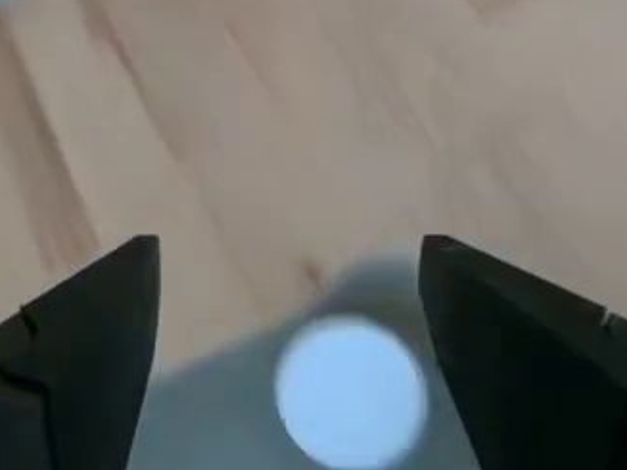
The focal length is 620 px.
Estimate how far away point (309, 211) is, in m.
0.242
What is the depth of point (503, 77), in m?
0.243
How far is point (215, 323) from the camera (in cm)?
23.6
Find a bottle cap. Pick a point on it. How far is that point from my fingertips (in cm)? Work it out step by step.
Where the fingertips would meet: at (287, 257), depth ≈ 10.9 cm
Bottle cap: at (349, 388), depth ≈ 15.4 cm
Forward = object depth − fingertip depth = 15.4 − 10.9 = 4.5 cm
Right of the fingertips ≈ 2.0 cm
Down from the fingertips ≈ 4.0 cm
Straight-line distance = √(forward² + right² + down²) = √(4.5² + 2.0² + 4.0²) = 6.3 cm
